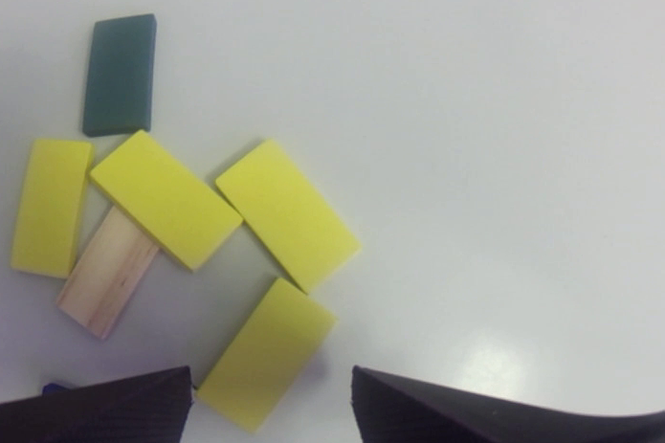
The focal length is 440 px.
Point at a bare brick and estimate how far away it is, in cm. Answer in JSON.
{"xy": [106, 272], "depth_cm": 12.0}
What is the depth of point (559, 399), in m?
0.13
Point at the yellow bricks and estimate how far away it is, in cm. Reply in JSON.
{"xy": [164, 200], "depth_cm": 11.8}
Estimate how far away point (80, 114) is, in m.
0.12
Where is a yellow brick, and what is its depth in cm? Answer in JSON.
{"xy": [275, 337], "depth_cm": 12.1}
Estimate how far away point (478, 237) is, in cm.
13.1
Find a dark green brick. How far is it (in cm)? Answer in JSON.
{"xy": [119, 75], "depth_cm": 12.1}
